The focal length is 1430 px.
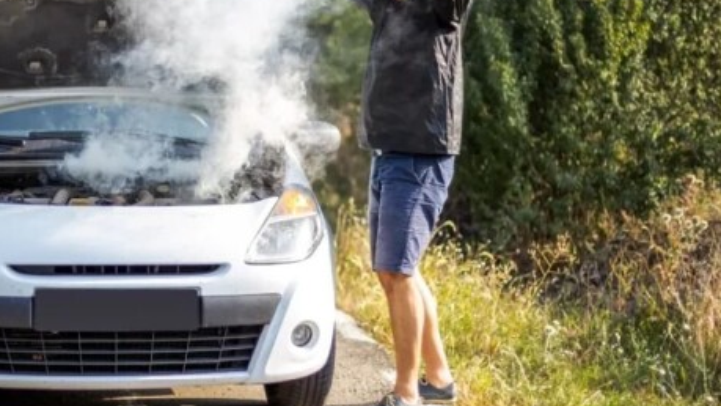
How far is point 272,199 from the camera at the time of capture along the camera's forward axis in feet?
18.9

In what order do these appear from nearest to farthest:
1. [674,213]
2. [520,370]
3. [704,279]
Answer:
[520,370], [704,279], [674,213]

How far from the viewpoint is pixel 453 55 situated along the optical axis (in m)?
5.88

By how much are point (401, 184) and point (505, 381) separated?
121 centimetres

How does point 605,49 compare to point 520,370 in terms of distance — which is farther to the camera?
point 605,49

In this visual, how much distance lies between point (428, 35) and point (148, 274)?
149 cm

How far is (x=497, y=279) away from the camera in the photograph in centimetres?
880

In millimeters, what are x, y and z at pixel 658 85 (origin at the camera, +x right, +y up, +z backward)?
(2102, 826, -10184)

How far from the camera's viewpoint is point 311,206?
5.83 metres

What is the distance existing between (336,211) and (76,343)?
685 centimetres

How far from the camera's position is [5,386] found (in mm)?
5279

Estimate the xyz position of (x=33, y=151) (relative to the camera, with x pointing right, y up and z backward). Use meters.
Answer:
(-1.46, 0.23, -6.34)

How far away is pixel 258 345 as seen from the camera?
17.9 ft

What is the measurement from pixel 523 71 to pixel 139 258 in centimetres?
545

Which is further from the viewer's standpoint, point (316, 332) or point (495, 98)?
point (495, 98)

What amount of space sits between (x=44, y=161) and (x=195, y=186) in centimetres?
74

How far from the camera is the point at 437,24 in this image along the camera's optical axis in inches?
228

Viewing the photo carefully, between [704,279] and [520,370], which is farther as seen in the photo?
[704,279]

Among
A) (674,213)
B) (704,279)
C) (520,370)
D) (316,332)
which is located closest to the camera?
(316,332)

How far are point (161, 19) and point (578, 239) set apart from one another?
4088 millimetres

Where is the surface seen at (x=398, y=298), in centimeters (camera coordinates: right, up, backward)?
(15, -38, -583)

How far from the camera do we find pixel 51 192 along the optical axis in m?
5.92

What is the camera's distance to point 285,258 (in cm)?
554
